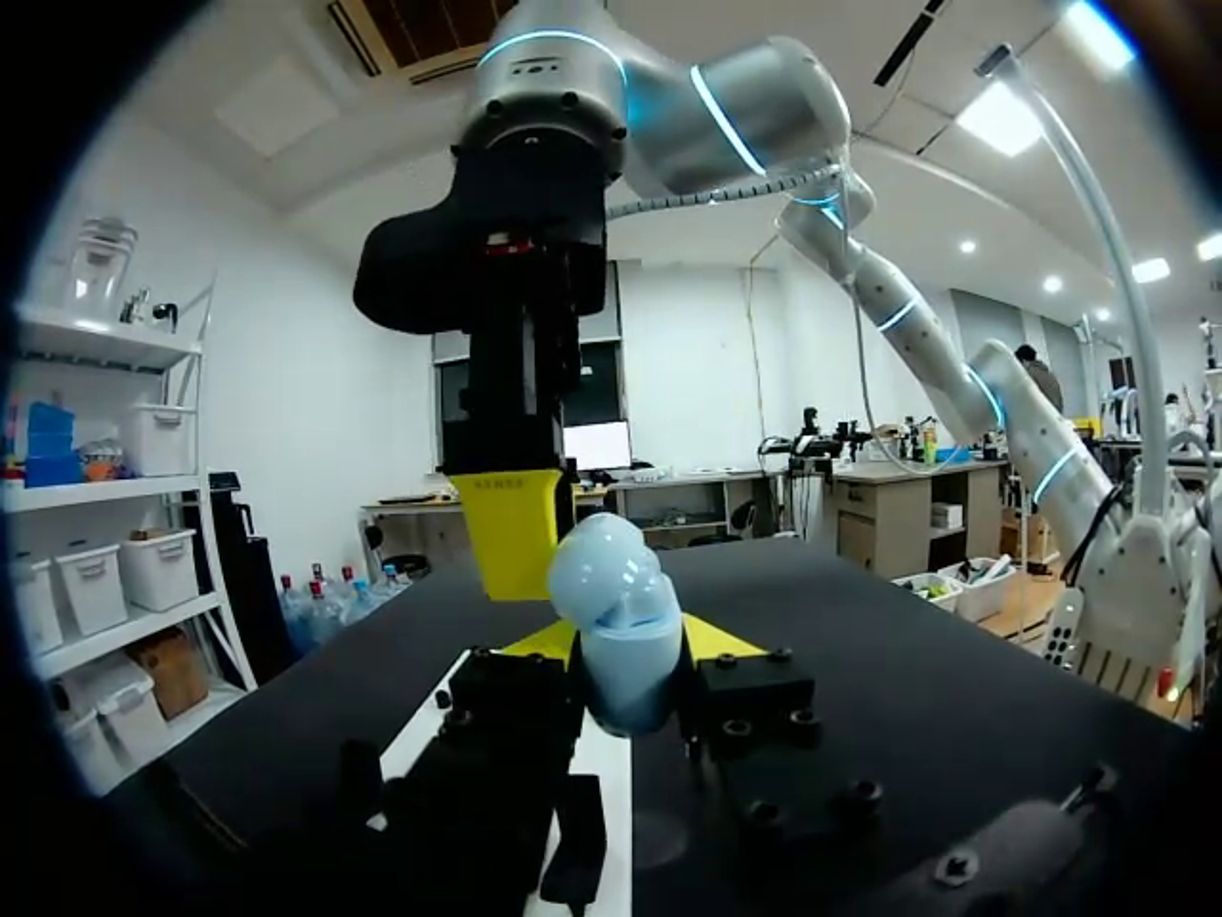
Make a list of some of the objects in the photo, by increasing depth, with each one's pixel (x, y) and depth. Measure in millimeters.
plastic water bottle: [325, 614], 1260 mm
white plastic storage bin: [919, 581], 1336 mm
plastic water bottle: [361, 606], 1350 mm
grey desk: [881, 511], 1466 mm
black office chair: [415, 566], 2110 mm
computer monitor: [592, 446], 2921 mm

